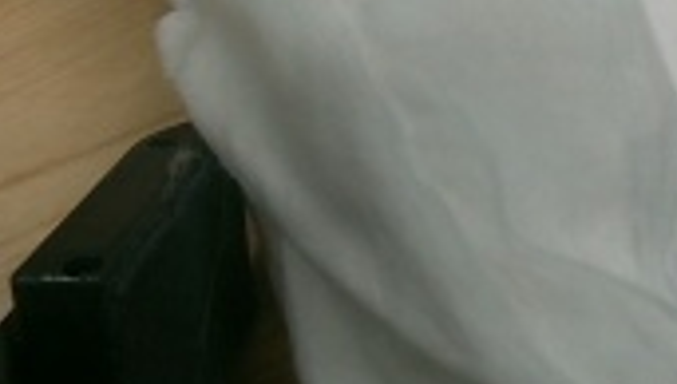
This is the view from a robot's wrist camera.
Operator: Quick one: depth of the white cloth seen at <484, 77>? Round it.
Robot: Approx. 11 cm
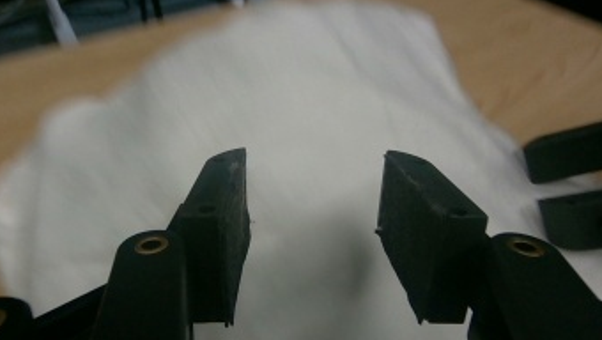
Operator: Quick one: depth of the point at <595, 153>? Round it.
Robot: Approx. 20 cm
